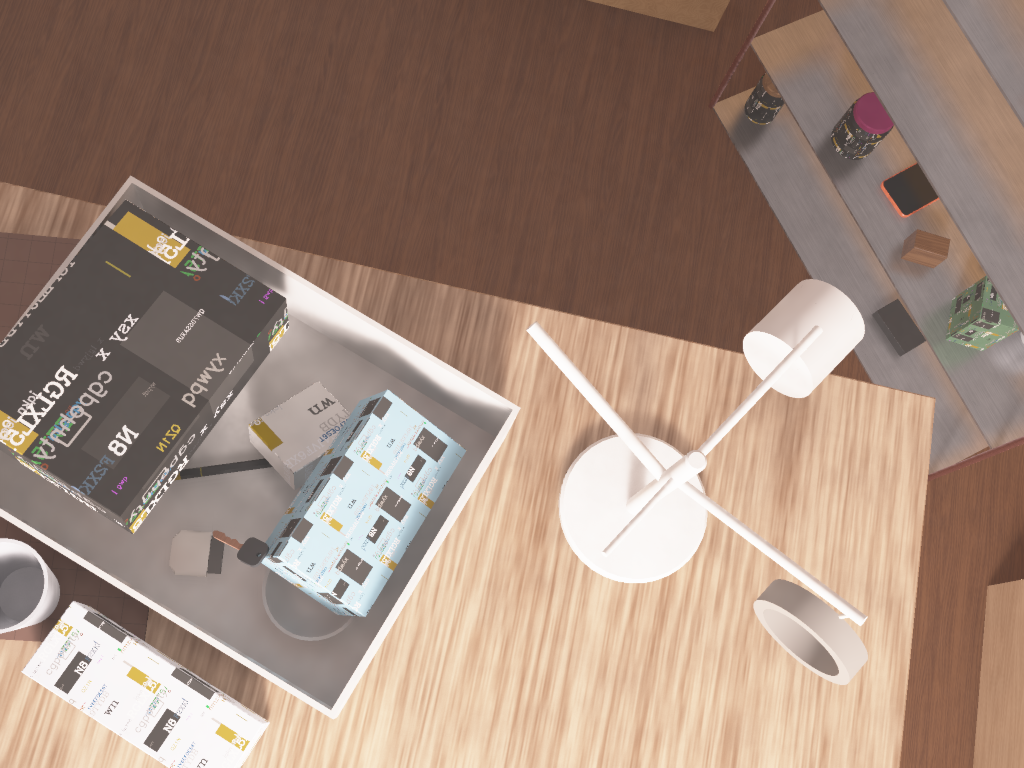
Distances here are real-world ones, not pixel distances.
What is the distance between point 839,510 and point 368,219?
48.83 inches

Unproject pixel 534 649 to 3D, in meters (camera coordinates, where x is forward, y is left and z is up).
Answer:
(1.066, -0.021, -0.246)

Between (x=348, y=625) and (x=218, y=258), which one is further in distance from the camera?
(x=348, y=625)

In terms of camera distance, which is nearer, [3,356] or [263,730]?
[3,356]

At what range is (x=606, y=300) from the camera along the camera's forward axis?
2.15 meters

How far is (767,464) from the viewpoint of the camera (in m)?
1.14

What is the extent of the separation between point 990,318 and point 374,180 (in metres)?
1.11

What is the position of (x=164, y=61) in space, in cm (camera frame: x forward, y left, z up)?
(217.4, 65.7, 61.0)

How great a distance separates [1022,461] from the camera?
2.17 meters

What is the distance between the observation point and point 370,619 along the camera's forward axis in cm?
105.1

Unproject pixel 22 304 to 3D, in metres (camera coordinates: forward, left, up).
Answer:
(1.093, 0.465, 0.076)

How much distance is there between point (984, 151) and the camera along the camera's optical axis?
5.853 ft

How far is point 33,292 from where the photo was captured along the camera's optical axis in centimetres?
109.7

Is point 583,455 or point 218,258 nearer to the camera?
point 218,258

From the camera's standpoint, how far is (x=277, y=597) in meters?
1.04

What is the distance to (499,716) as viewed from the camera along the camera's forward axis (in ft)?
3.43

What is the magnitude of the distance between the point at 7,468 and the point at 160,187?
3.806 ft

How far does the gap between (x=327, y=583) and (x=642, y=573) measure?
0.31 metres

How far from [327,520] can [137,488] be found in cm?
15.3

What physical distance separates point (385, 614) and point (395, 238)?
3.896 ft

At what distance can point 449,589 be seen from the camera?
1.07 metres

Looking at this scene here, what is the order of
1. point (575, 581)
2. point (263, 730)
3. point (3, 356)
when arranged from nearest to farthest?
point (3, 356) → point (263, 730) → point (575, 581)

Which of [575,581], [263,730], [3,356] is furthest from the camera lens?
[575,581]
